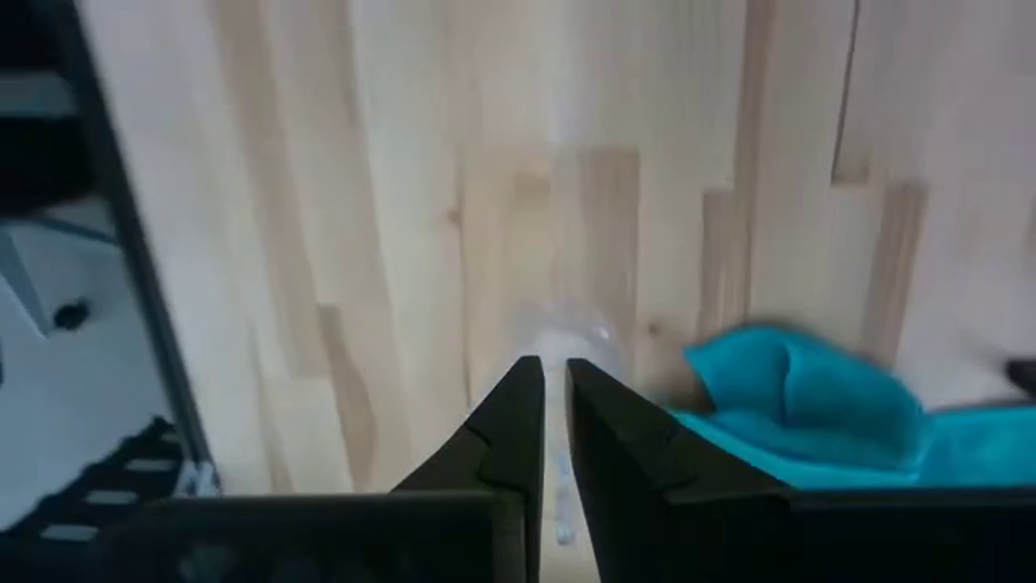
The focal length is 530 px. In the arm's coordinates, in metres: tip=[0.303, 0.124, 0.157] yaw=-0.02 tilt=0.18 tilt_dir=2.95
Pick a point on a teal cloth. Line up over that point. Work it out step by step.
Teal cloth: pixel (818, 418)
Where the gripper would land: (595, 221)
Offset right in the picture ≈ 0.119 m
Offset up in the picture ≈ -0.095 m
Picture right, in the arm's axes = (cos(yaw), sin(yaw)) = (cos(-0.02), sin(-0.02)) = (1.000, -0.020)
Picture up, in the arm's axes = (-sin(yaw), cos(yaw)) = (0.020, 1.000)
Move = offset right × picture right + offset up × picture up = 0.119 × (1.000, -0.020) + (-0.095) × (0.020, 1.000) = (0.117, -0.097) m
Goal = tip + move = (0.303, 0.124) + (0.117, -0.097) = (0.420, 0.027) m
Length of the move = √(0.117² + (-0.097)²) = 0.152 m
Already lined up (within 0.02 m)? 0.152 ≥ 0.02, so no
